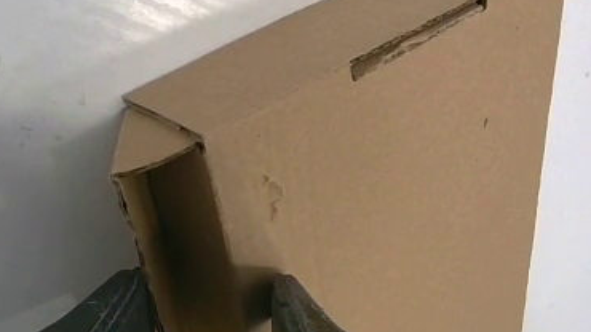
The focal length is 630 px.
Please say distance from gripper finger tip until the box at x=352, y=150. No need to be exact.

around 0.05 m

